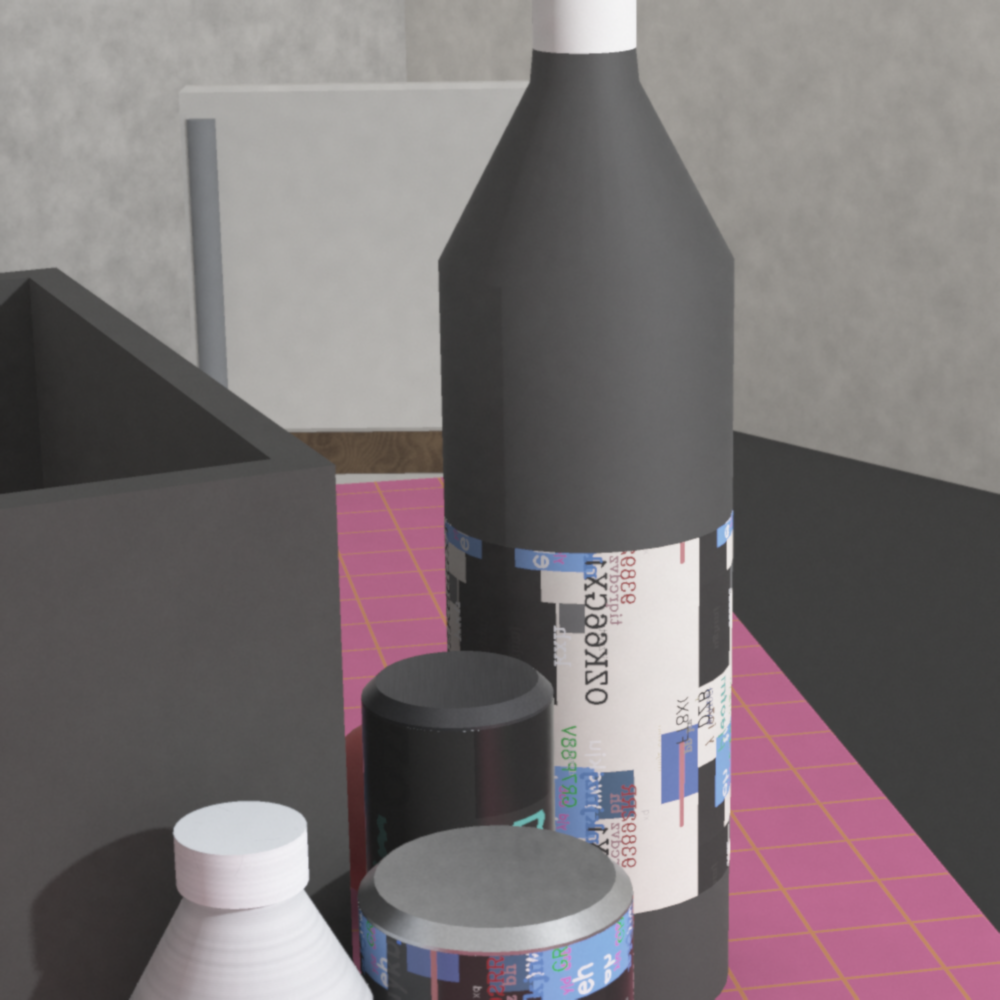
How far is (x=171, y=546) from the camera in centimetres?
60.5

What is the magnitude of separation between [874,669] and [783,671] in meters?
0.12

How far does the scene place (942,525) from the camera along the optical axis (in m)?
3.97

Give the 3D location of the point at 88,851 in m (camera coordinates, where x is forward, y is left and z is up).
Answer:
(0.616, 0.097, -0.082)

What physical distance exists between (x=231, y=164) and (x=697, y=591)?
1.81 meters

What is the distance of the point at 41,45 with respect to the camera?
4.37m

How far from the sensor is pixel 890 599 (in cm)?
364.5

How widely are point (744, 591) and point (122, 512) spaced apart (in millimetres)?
3123

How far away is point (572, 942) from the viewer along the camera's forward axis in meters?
0.60

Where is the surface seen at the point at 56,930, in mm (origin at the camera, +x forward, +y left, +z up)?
(618, 104, -101)

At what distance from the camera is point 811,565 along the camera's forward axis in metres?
3.79

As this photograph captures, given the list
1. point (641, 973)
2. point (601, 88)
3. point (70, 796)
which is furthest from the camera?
point (641, 973)

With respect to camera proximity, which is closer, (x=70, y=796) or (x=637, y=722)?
(x=70, y=796)

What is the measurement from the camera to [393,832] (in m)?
0.71

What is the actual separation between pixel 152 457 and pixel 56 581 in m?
0.13

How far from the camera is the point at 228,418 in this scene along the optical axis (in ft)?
2.16

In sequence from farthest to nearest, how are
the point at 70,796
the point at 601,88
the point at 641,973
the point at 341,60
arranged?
1. the point at 341,60
2. the point at 641,973
3. the point at 601,88
4. the point at 70,796

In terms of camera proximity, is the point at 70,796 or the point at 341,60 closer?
the point at 70,796

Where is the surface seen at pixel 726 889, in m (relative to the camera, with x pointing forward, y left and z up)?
(0.825, -0.071, -0.122)

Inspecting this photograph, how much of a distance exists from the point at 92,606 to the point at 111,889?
0.07 meters

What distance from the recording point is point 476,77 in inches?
188.97

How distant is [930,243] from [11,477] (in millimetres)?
3403
